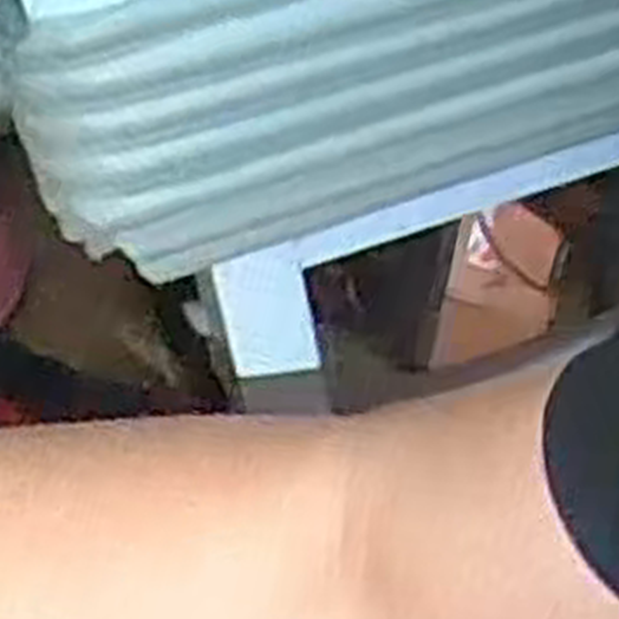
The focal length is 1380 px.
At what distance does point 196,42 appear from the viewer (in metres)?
0.307

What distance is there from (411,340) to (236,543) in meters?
0.395

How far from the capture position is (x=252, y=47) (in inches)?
12.21

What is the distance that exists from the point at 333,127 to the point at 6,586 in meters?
0.136

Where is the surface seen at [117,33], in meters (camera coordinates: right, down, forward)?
(-0.042, -0.061, 0.303)

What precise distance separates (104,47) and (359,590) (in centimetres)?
13.7

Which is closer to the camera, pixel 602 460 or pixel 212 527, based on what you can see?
pixel 602 460

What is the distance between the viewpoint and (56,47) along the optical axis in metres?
0.301

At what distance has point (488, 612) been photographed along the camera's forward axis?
31.7cm

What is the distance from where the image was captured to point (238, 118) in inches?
12.50

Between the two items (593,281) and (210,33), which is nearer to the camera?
(210,33)

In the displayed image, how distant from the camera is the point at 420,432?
0.341 metres

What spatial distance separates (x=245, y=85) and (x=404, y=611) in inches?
4.95

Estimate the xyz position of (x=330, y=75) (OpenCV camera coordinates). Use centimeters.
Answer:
(0.5, -5.4, 31.8)

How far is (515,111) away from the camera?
343 millimetres

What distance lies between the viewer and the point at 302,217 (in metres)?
0.344

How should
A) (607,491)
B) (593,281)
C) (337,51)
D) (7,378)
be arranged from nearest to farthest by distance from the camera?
(607,491) < (337,51) < (7,378) < (593,281)

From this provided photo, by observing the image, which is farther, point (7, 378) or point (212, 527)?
point (7, 378)

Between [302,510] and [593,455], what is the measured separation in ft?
0.256

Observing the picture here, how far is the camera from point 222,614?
0.338m

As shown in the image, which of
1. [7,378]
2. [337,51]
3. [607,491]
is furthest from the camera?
[7,378]

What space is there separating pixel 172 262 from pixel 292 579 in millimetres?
81

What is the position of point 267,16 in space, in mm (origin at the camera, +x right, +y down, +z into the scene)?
(-10, -66, 309)
